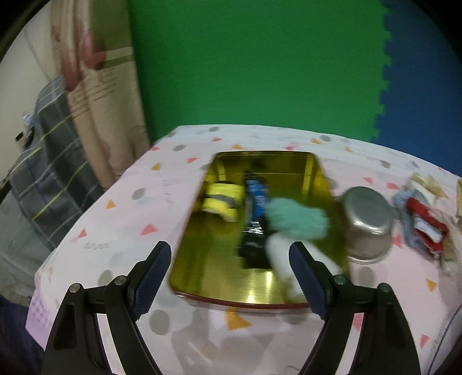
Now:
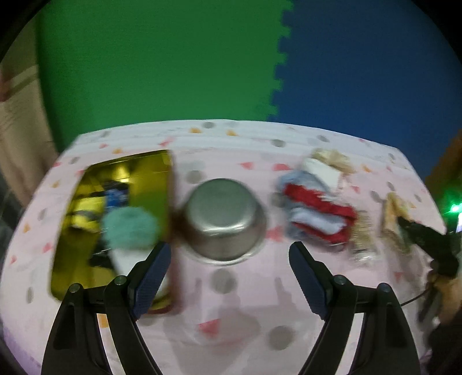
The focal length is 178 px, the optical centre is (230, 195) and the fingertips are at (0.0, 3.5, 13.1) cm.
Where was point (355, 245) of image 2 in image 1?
[444, 255]
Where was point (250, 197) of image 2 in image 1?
[387, 205]
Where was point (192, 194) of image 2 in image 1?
[344, 196]
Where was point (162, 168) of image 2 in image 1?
[304, 170]
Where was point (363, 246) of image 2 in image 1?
[449, 256]
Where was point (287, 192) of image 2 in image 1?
[407, 205]
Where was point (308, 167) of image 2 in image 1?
[416, 187]
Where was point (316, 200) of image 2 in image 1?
[426, 214]
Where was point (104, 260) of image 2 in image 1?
[255, 251]
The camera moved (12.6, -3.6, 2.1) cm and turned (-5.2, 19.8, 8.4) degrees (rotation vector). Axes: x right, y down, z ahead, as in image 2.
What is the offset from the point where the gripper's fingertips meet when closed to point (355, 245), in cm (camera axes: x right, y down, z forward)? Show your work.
Match in image 1: (444, 255)
Lens distortion: too large to triangulate
Depth ≈ 19.6 cm
Right of the camera ≈ 17.4 cm
Down from the camera ≈ 6.9 cm
Offset = (right, down, depth) - fingertips = (17.4, 6.9, 19.6) - (0.0, 3.5, 13.1) = (17.4, 3.4, 6.5) cm
Between the fingers? no
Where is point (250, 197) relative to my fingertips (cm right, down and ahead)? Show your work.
Match in image 1: (387, 205)
Lens distortion: too large to triangulate
Depth ≈ 22.2 cm
Right of the camera = (x - centre x) · depth / focal length = (250 - 230) · 22.2 / 178 = 2.5 cm
Down from the camera = (y - centre y) · depth / focal length = (197 - 195) · 22.2 / 178 = 0.2 cm
Offset = (right, down, depth) - fingertips = (2.5, 0.2, 22.2) - (0.0, 3.5, 13.1) = (2.5, -3.3, 9.1) cm
Between the fingers? no
